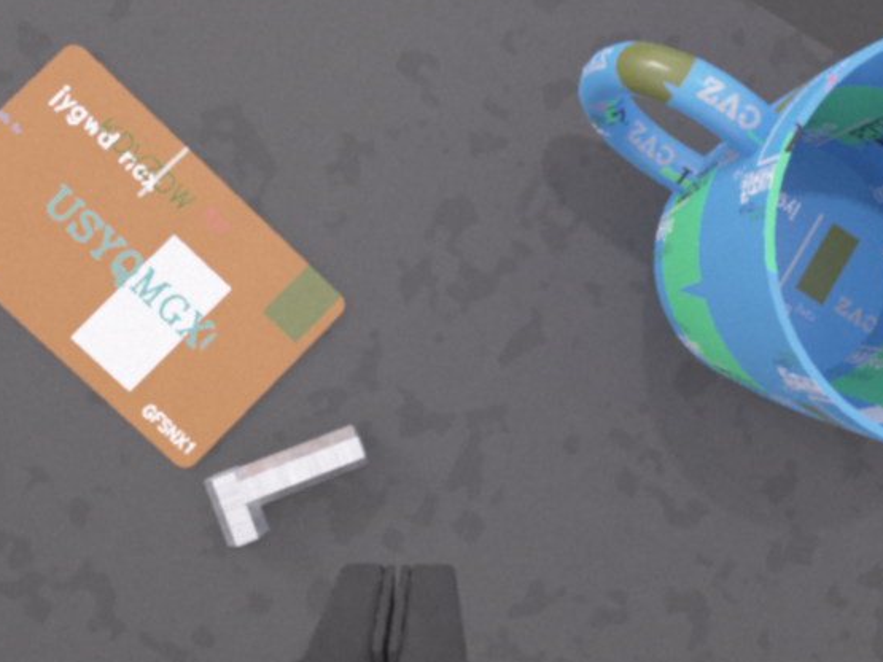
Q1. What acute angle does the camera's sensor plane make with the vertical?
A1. Around 83°

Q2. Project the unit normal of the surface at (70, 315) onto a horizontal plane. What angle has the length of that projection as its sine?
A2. Around 0°

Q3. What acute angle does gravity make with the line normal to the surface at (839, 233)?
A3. Around 0°

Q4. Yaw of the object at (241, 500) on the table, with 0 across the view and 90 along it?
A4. Around 20°

